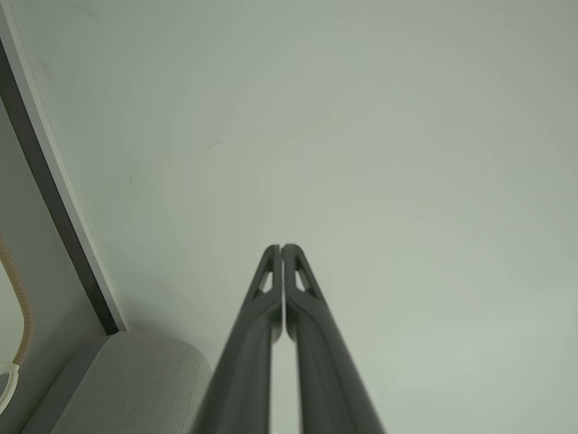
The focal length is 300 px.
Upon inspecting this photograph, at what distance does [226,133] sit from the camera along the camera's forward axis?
0.54 meters

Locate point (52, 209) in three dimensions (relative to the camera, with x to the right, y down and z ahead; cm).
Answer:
(-51.4, -1.7, 60.7)

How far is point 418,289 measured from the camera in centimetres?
73.1

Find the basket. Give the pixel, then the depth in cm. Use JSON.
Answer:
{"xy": [4, 283], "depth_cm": 36.7}

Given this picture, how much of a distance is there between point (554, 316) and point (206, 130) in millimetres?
969

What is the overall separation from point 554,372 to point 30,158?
1.49 meters

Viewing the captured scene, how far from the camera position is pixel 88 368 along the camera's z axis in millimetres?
576

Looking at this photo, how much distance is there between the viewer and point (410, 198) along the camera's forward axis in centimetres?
61.1

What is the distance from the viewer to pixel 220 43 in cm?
47.0

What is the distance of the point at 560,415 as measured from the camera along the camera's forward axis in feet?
3.29

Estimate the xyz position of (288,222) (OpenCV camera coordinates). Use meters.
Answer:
(0.000, 0.012, 0.636)

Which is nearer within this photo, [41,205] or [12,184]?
[12,184]

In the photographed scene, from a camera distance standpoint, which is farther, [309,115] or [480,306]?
[480,306]

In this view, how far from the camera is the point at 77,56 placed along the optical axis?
47.2 centimetres

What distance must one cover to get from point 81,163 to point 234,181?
0.30 metres

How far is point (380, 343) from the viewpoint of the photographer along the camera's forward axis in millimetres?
835

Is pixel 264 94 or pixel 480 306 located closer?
pixel 264 94

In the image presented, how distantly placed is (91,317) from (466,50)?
100.7cm
